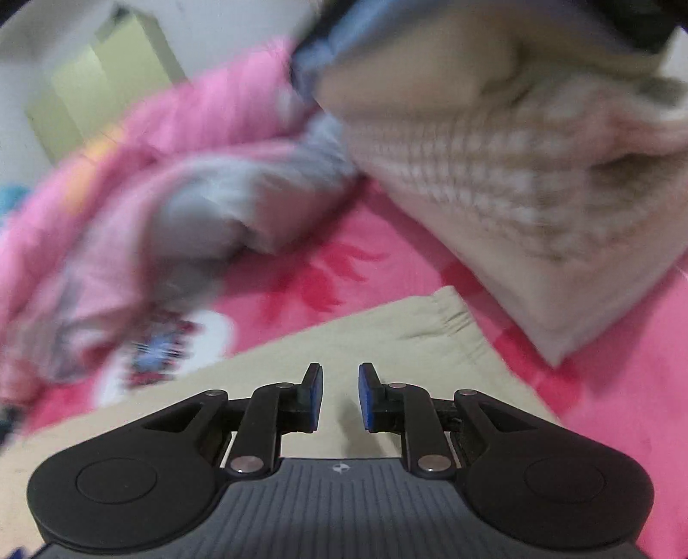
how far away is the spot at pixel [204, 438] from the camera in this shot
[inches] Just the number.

2.5

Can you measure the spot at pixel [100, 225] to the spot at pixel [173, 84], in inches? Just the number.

73.5

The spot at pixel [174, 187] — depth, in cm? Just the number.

25.6

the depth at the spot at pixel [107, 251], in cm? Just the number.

29.4

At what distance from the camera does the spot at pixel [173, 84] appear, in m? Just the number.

1.478

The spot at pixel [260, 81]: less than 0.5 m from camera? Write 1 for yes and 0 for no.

1

